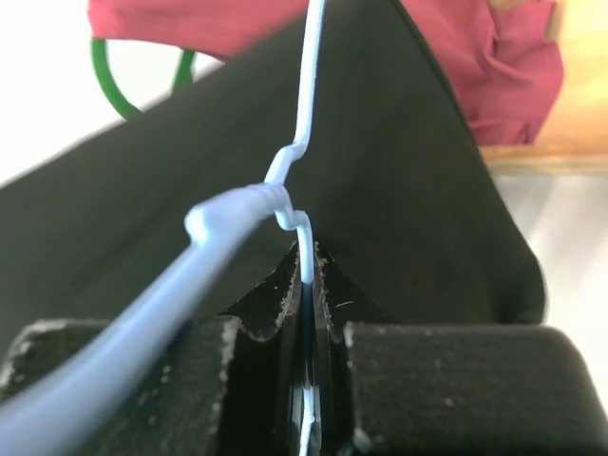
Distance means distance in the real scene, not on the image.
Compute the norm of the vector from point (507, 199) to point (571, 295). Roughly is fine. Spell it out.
twelve centimetres
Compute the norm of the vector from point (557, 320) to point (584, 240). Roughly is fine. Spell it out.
eight centimetres
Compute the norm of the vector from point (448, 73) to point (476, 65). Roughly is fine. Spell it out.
five centimetres
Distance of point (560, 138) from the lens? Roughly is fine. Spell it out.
thirty-eight centimetres
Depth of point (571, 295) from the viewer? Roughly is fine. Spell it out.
thirty-four centimetres
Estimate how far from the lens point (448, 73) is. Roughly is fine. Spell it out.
forty-three centimetres
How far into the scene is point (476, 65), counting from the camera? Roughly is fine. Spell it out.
forty-five centimetres
